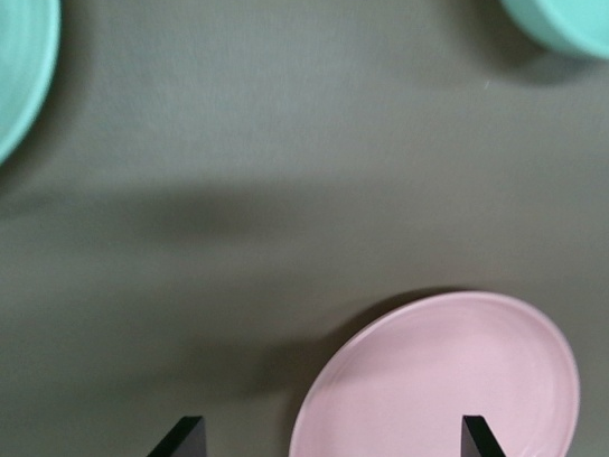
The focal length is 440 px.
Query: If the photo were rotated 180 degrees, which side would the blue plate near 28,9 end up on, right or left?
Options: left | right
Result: right
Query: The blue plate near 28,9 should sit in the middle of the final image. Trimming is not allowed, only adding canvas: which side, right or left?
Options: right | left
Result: left
